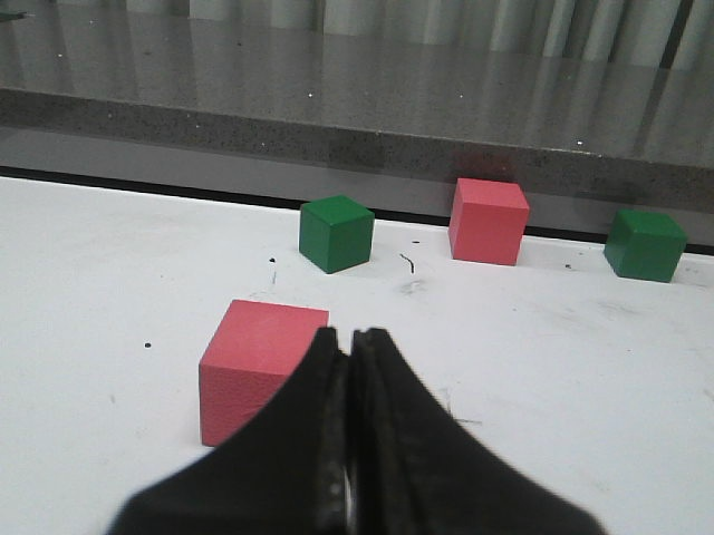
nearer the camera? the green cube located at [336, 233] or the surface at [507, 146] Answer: green cube located at [336, 233]
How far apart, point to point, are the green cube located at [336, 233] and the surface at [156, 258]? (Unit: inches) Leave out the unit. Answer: 6.3
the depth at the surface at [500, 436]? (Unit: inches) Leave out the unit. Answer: 13.1
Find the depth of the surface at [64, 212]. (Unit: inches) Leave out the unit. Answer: 21.3
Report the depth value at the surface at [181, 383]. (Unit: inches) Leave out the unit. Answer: 13.7
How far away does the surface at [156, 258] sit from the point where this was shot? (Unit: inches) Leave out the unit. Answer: 19.0
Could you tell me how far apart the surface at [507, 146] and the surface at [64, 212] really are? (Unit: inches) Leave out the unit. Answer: 17.3
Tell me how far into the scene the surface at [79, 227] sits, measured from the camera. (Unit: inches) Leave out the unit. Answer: 20.3
